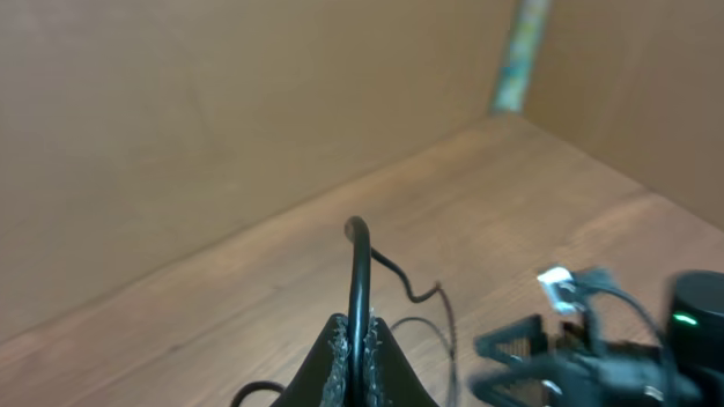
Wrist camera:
[request] In this picture, how far from the camera is the spot at (332, 41)? Use a full sentence.
[reply] The distance between the lens and the spot at (332, 41) is 619 millimeters.
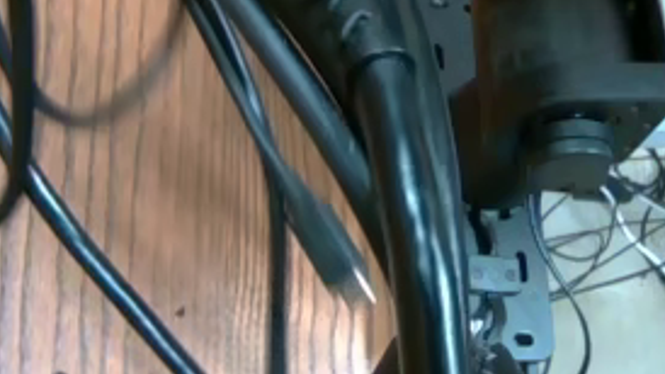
[request] In this picture, how far from the camera is the spot at (163, 280)? Use a full sentence.
[reply] The distance between the lens and the spot at (163, 280) is 367 millimeters.
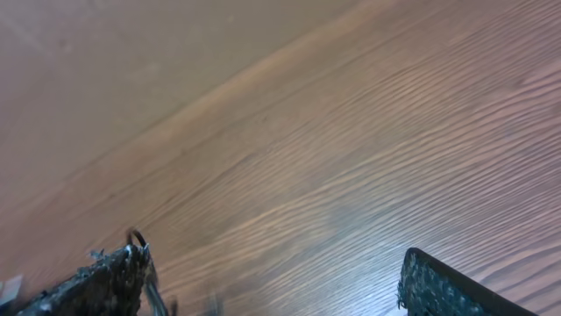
[request] In this picture, how far from the camera is the spot at (475, 134)? Use a full sentence.
[reply] The distance between the lens and the spot at (475, 134) is 331 millimeters.
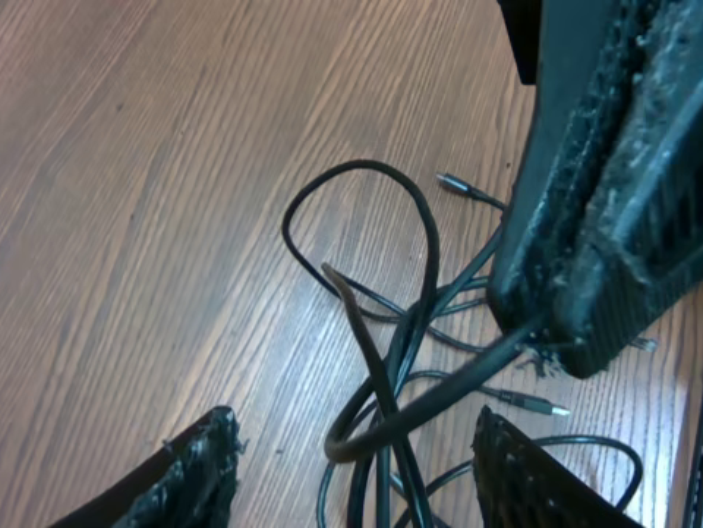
[request] In this picture, how far from the camera is the spot at (239, 358)? Use a full sentence.
[reply] The distance between the lens and the spot at (239, 358) is 380 millimeters.
